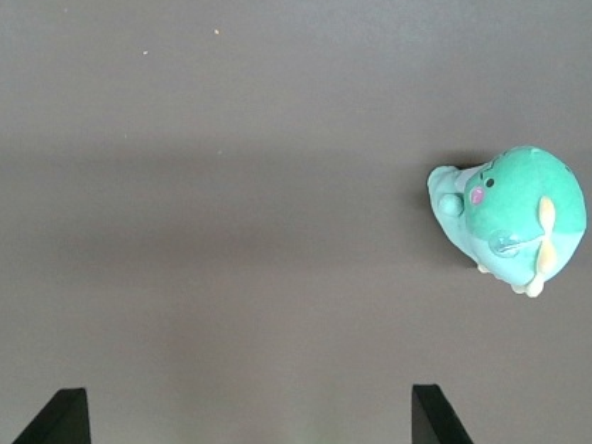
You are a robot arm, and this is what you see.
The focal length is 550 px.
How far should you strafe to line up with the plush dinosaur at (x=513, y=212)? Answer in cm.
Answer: My estimate is 20.5 cm to the right.
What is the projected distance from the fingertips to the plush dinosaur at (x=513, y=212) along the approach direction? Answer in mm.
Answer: Around 301 mm to go.
